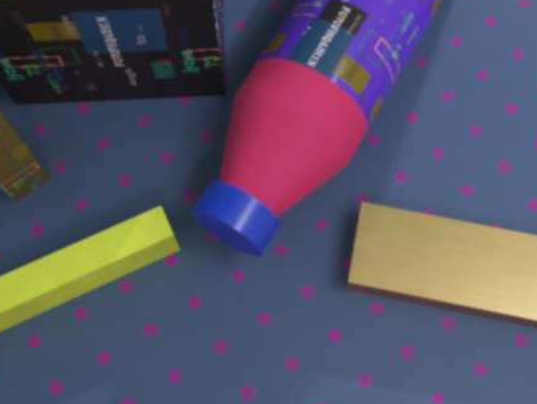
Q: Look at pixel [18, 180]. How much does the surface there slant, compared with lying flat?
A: about 90 deg
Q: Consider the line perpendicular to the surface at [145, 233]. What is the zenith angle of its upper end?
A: about 0 deg
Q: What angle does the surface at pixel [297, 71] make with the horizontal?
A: about 10 deg
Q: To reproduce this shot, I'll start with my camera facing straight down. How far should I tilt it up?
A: about 18 deg
